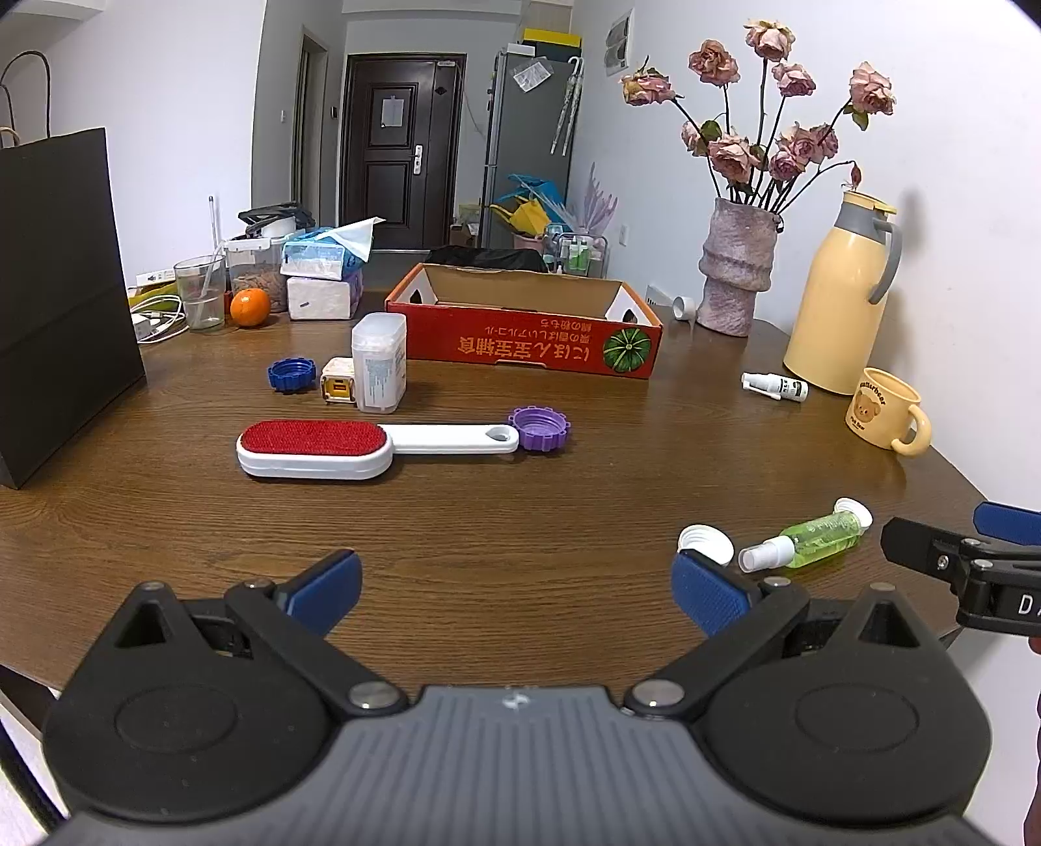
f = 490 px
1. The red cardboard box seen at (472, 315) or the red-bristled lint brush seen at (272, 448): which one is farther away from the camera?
The red cardboard box is farther.
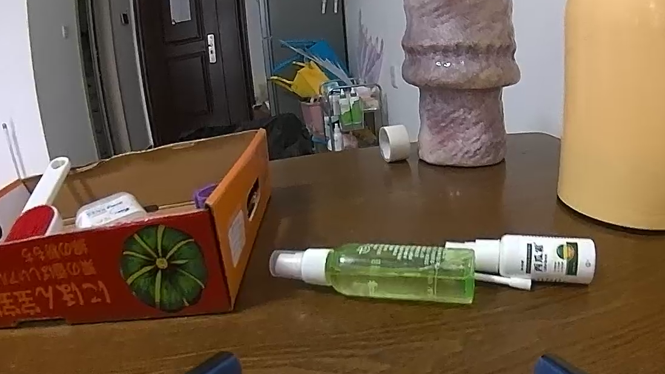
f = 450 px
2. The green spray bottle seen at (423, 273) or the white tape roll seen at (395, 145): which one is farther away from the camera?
The white tape roll is farther.
